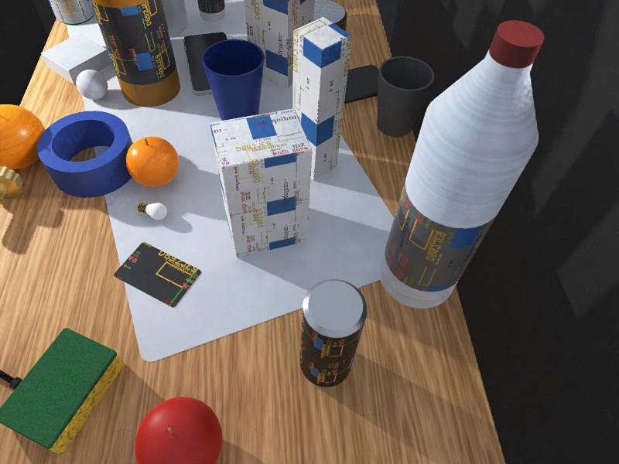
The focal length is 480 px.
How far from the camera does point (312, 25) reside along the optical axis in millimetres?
506

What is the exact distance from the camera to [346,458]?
446 millimetres

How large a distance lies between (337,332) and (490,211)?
0.535 ft

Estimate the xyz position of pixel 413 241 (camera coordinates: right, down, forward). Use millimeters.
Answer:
(99, 9, 453)

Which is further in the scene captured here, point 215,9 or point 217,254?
point 215,9

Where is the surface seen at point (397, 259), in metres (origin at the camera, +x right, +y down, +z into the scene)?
(0.091, 0.028, 0.494)

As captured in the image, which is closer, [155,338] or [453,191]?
[453,191]

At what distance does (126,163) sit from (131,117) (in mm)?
136

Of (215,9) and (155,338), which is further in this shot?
(215,9)

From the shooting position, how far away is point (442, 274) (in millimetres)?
476

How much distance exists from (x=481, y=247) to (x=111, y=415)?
67.7cm

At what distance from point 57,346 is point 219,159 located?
0.791 ft

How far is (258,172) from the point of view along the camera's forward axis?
0.462 metres

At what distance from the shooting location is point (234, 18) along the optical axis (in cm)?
86.1

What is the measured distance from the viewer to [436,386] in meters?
0.489

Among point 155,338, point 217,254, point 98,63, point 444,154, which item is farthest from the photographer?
point 98,63

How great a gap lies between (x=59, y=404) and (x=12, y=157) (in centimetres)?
33.0

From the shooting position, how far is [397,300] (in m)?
0.542

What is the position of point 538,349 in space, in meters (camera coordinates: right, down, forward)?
(0.335, 0.171, 0.699)

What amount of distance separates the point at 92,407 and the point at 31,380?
61 mm

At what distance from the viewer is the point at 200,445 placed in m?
0.393

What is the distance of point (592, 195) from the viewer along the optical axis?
0.569 meters

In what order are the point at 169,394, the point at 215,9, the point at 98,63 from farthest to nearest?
1. the point at 215,9
2. the point at 98,63
3. the point at 169,394
